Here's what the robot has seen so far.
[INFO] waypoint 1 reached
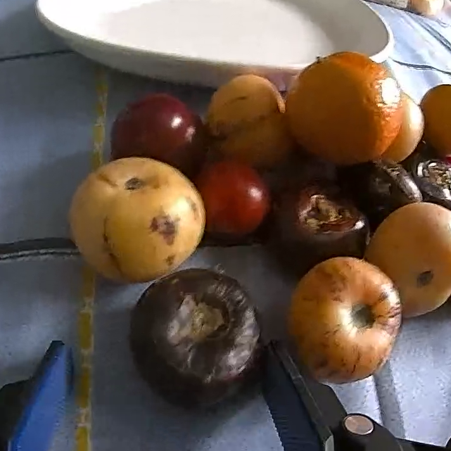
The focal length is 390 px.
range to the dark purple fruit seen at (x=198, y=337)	0.109 m
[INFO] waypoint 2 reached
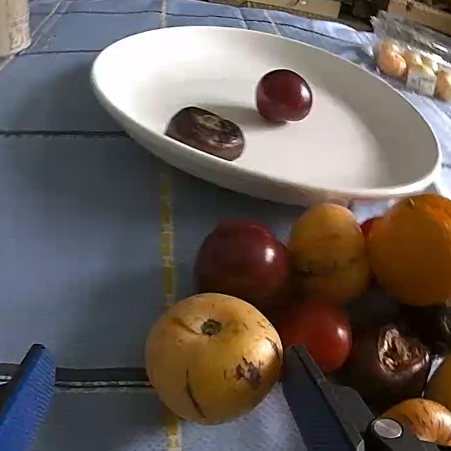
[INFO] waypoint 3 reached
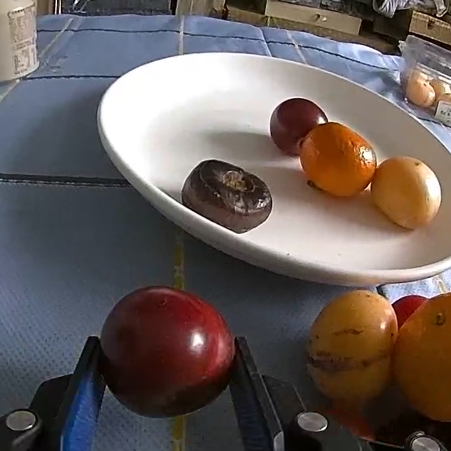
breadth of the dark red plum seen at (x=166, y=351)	0.038 m
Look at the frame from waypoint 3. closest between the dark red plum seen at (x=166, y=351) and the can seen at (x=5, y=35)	The dark red plum
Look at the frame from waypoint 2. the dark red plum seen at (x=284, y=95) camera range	0.251 m
